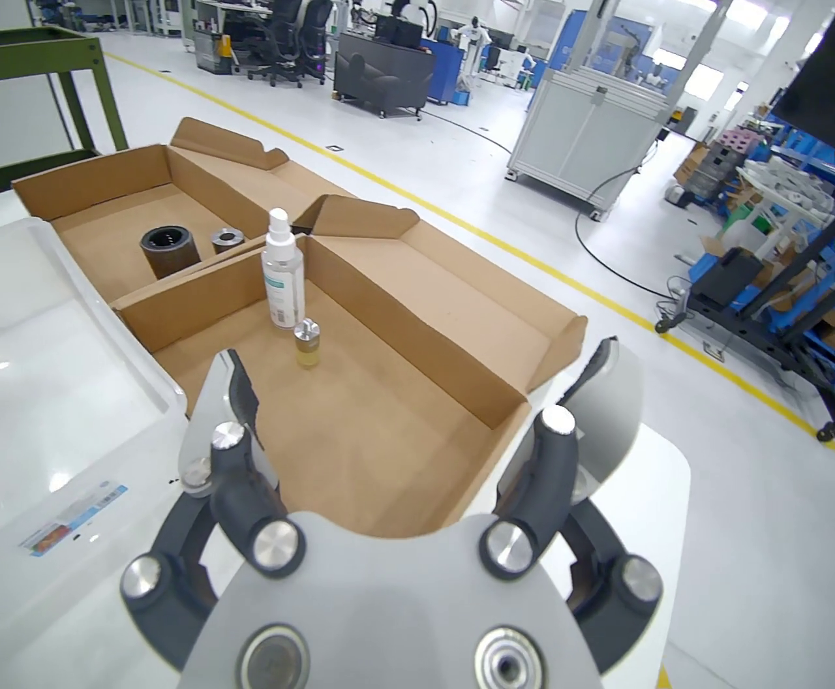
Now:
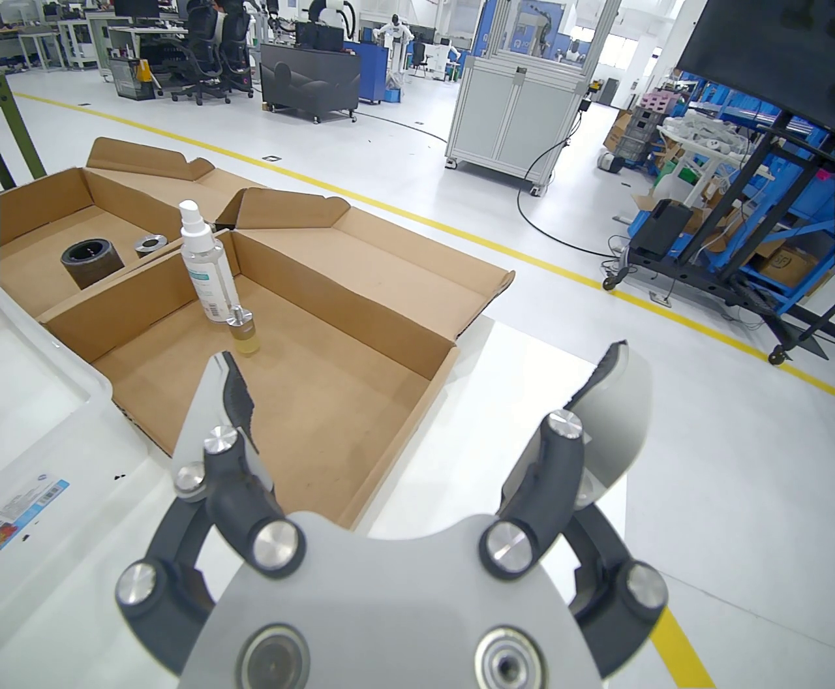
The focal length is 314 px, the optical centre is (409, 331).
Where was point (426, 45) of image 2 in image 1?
[502, 51]
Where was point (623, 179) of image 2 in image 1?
[690, 215]
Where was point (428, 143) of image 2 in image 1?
[490, 151]
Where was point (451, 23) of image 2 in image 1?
[530, 31]
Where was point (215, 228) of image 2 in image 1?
[293, 232]
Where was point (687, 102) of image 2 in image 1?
[770, 145]
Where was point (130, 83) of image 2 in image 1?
[210, 56]
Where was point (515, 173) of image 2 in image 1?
[578, 195]
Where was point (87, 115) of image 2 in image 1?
[167, 83]
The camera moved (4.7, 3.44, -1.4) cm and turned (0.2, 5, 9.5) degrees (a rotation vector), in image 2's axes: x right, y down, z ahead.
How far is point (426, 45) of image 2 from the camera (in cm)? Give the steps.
In image 1: (502, 51)
Lens distortion: too large to triangulate
Depth ≈ 651.2 cm
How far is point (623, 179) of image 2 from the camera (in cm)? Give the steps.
In image 1: (690, 215)
Lens distortion: too large to triangulate
Depth ≈ 349.1 cm
